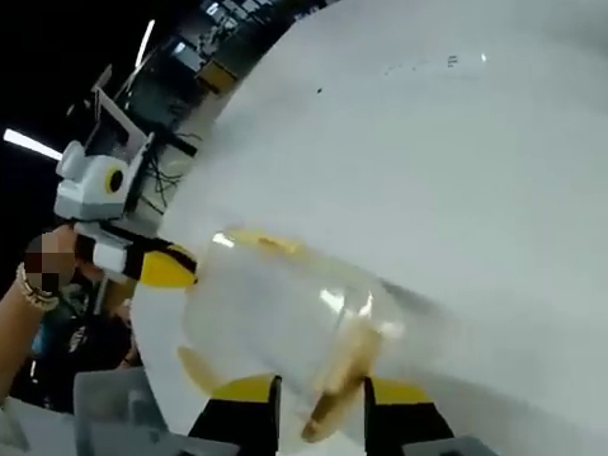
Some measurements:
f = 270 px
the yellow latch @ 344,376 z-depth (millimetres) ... 105
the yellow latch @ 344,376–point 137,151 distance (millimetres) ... 940
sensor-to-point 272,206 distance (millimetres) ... 329
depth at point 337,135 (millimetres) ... 307
